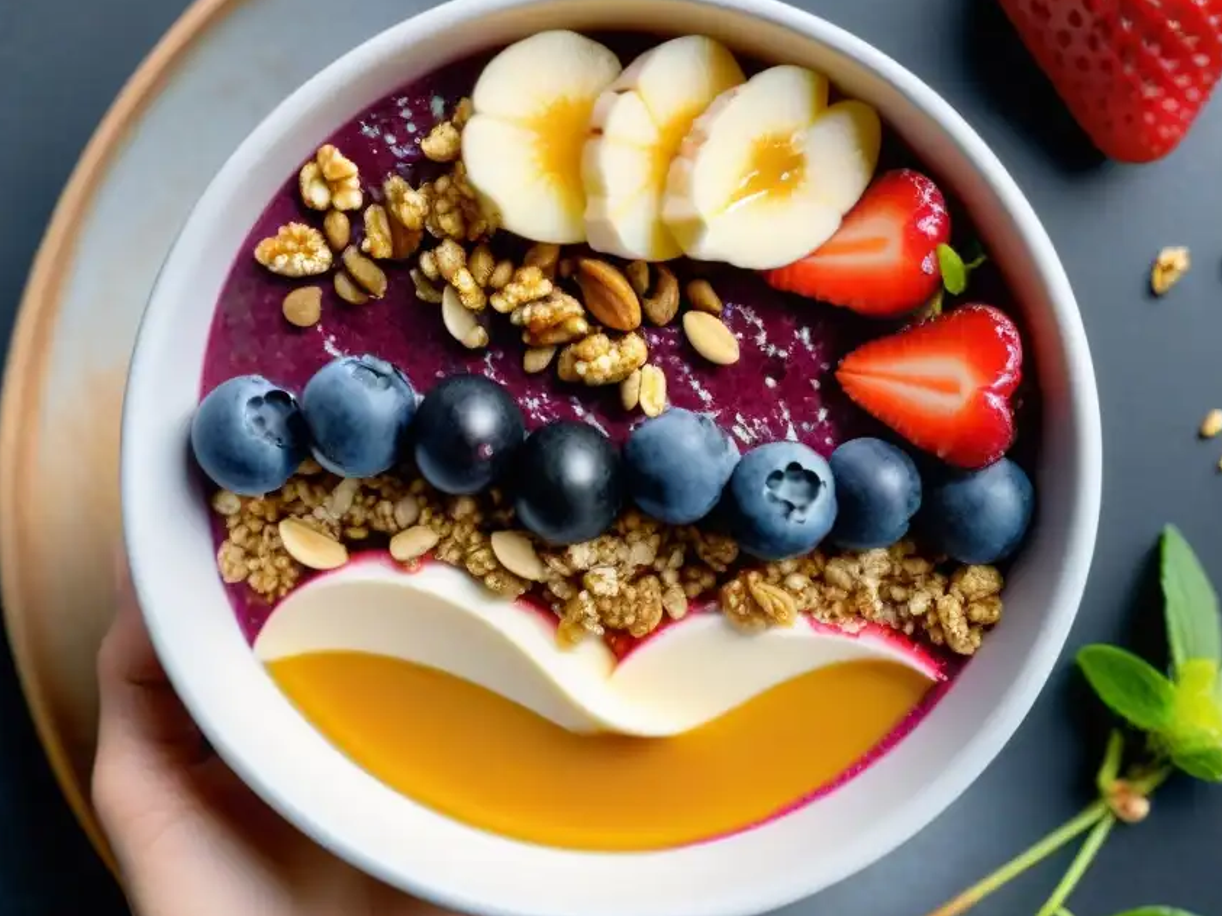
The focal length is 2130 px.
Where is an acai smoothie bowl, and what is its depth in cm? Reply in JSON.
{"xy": [612, 455], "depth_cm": 31.0}
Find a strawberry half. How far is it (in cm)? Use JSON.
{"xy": [942, 383], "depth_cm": 31.2}
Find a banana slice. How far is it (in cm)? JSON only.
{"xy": [648, 141], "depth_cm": 31.0}
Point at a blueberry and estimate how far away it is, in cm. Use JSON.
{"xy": [250, 435], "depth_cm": 30.2}
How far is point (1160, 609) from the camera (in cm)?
36.2
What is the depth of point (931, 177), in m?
0.320
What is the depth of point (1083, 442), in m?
0.307
